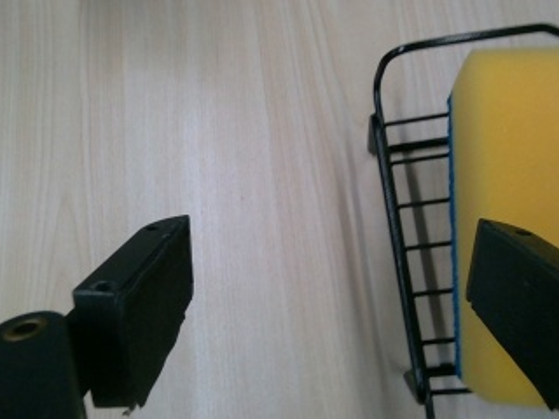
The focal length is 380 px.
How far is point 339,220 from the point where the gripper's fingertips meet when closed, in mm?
77

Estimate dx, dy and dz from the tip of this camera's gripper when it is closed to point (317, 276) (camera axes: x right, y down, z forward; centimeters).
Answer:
(0.5, 2.6, 7.1)

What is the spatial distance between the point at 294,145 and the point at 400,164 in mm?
55

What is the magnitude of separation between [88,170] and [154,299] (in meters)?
0.170

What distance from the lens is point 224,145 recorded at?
206 millimetres

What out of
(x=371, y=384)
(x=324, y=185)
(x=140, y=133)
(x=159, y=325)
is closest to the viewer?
(x=159, y=325)

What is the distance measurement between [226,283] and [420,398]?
0.100m

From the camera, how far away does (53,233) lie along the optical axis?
21.3cm

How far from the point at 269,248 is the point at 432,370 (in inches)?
3.64

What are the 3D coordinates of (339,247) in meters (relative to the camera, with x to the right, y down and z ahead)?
(0.029, 0.018, 0.184)

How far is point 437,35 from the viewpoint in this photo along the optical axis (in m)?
0.197

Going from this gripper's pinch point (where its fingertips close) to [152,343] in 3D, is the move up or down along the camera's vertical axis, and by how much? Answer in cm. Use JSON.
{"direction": "down", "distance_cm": 2.0}

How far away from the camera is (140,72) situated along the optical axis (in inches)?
8.87

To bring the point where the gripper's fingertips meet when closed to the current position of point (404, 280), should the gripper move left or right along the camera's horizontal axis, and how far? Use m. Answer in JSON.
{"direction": "right", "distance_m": 0.033}

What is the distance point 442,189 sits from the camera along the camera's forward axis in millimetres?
180

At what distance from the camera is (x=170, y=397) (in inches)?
7.26

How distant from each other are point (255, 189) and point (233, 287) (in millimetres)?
51

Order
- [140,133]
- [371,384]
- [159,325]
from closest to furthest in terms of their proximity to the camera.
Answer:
[159,325] → [371,384] → [140,133]

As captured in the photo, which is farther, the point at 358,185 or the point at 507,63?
the point at 358,185

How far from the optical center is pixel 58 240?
0.696 feet

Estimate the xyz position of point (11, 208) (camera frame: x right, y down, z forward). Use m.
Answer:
(-0.153, 0.000, 0.221)

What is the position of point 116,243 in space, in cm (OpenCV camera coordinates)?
(-8.7, 1.8, 20.6)

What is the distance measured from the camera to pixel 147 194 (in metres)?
0.208

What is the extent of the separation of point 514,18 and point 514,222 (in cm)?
14.3

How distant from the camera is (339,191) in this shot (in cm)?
19.0

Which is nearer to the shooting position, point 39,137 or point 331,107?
point 331,107

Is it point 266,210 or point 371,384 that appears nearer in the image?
point 371,384
